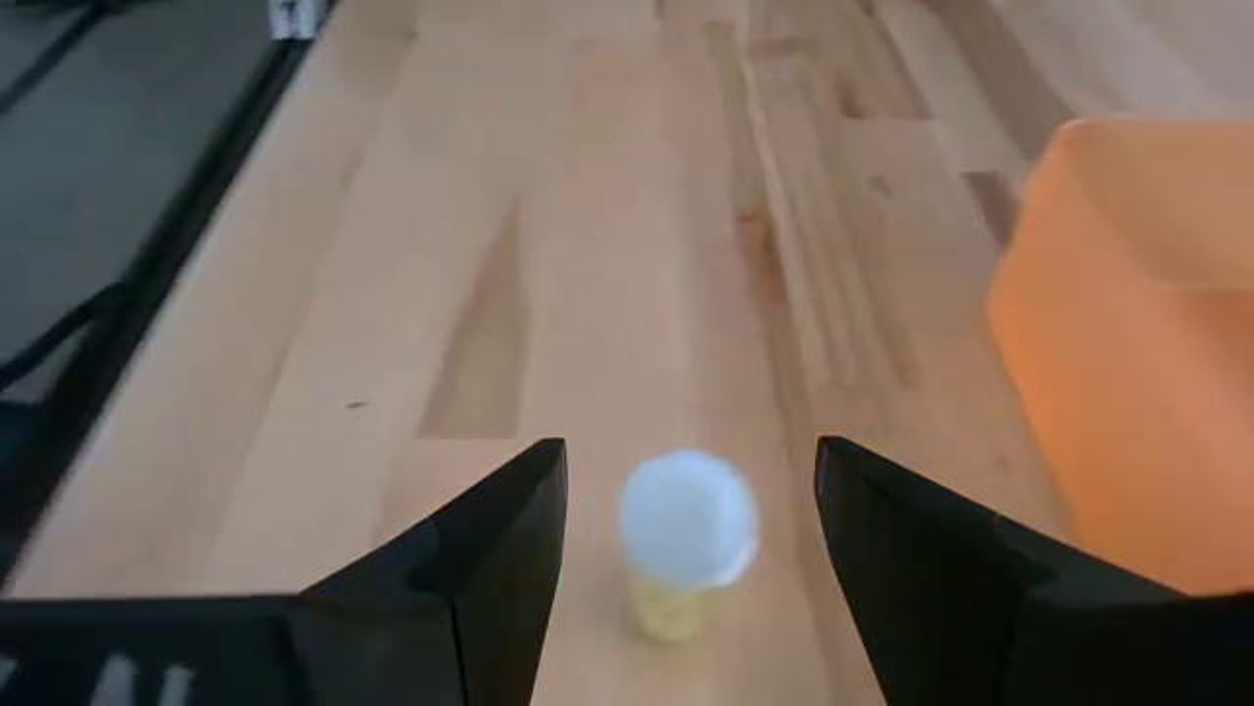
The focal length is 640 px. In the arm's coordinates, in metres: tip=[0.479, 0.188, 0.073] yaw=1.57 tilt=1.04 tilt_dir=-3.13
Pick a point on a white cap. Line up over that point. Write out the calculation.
White cap: at (688, 518)
Spot straight below the gripper: (694, 501)
Offset right in the image ≈ -0.001 m
Offset up in the image ≈ -0.003 m
Image right, in the arm's axes = (cos(yaw), sin(yaw)) = (cos(1.57), sin(1.57)) = (0.001, 1.000)
Image up, in the arm's axes = (-sin(yaw), cos(yaw)) = (-1.000, 0.001)
Move = offset right * image right + offset up * image up = -0.001 * (0.001, 1.000) + (-0.003) * (-1.000, 0.001) = (0.003, -0.001) m
Target = tip + move = (0.479, 0.188) + (0.003, -0.001) = (0.482, 0.187) m
Distance to move = sqrt(0.003^2 + (-0.001)^2) = 0.003 m
Lined up already (within 0.02 m)? 0.003 < 0.02, so yes
